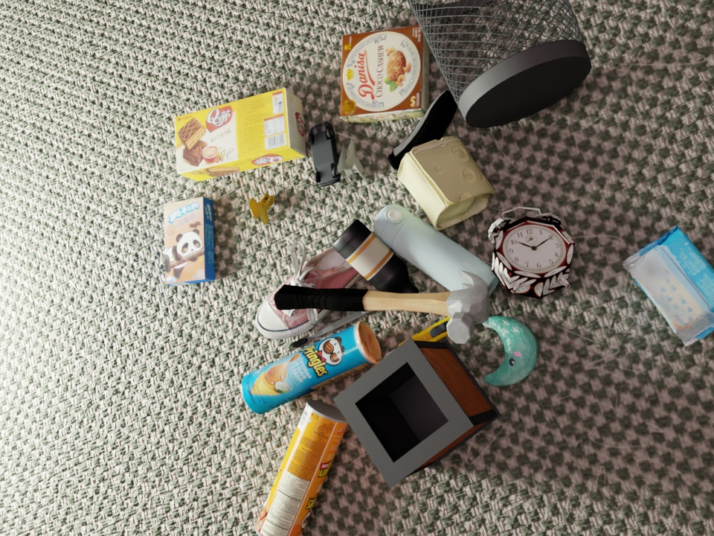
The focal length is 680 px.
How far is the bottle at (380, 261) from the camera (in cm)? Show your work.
Edge pixels: (345, 229), (415, 293)
Physical span parallel to the image plane ≈ 14.7 cm
Span in pixels = √((415 - 345)² + (293 - 229)²) = 95 px
Depth = focal length × physical span / span in pixels = 680 × 14.7 / 95 = 105.2 cm
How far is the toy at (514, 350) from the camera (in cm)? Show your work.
Edge pixels: (502, 316), (502, 386)
Physical span parallel to the image plane ≈ 10.4 cm
Span in pixels = 386 - 316 = 70 px
Depth = focal length × physical span / span in pixels = 680 × 10.4 / 70 = 101.0 cm
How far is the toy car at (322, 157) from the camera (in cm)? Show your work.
Edge pixels: (320, 123), (330, 184)
Physical span parallel to the image plane ≈ 10.5 cm
Span in pixels = √((330 - 320)² + (184 - 123)²) = 62 px
Depth = focal length × physical span / span in pixels = 680 × 10.5 / 62 = 115.2 cm
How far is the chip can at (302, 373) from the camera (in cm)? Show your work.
Edge pixels: (243, 399), (376, 337)
Physical span parallel to the image plane ≈ 23.5 cm
Span in pixels = √((376 - 243)² + (399 - 337)²) = 147 px
Depth = focal length × physical span / span in pixels = 680 × 23.5 / 147 = 108.7 cm
